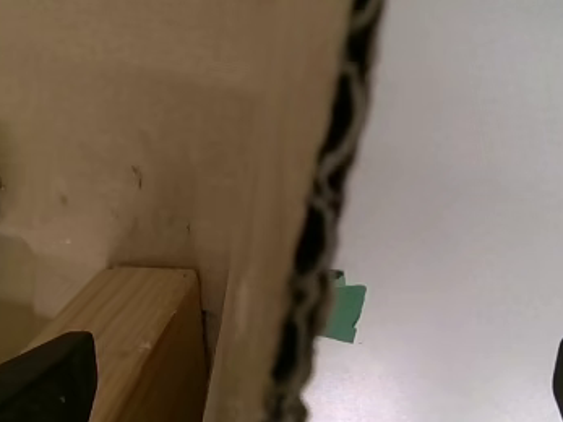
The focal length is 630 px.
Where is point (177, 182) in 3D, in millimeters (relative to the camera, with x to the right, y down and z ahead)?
(-36, -9, 217)

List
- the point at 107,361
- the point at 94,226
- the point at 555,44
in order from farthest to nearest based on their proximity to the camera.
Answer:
the point at 94,226
the point at 555,44
the point at 107,361

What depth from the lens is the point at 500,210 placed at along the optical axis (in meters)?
0.205

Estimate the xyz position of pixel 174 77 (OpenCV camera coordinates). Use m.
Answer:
(-0.035, -0.044, 0.211)

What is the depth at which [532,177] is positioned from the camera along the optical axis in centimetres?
20.1

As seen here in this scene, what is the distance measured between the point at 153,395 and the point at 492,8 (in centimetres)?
15.0

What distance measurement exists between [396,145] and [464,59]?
33mm

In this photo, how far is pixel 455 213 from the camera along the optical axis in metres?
0.208

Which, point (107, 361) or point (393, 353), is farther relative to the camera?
point (393, 353)

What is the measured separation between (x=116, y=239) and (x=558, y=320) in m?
0.154

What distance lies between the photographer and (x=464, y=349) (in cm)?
21.6

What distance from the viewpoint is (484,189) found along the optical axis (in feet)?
0.671

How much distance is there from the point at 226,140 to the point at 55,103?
6.3cm

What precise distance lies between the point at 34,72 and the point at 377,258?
135 millimetres

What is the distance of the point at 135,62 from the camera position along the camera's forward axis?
21.3cm

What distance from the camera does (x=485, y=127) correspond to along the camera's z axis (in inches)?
7.90

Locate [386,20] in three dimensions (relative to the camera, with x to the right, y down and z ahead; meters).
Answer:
(0.033, -0.059, 0.200)

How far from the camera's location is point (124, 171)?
220mm

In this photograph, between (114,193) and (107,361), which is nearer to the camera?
(107,361)

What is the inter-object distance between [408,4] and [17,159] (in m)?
0.145

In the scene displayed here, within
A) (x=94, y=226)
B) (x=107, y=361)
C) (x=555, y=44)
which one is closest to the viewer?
(x=107, y=361)

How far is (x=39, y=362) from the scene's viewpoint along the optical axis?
0.091 m
